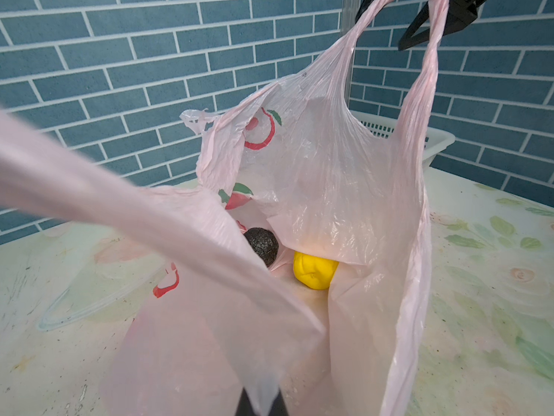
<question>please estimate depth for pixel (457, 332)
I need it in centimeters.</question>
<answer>About 29.6cm.</answer>
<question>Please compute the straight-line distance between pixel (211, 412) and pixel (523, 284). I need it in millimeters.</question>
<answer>Just about 423mm.</answer>
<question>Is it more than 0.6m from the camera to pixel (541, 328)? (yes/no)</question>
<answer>No.</answer>
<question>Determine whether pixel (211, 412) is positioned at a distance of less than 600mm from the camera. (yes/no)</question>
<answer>Yes.</answer>
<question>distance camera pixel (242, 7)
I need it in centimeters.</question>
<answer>Its depth is about 61.8cm.</answer>
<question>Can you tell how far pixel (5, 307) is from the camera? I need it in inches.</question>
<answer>Looks like 13.7in.</answer>
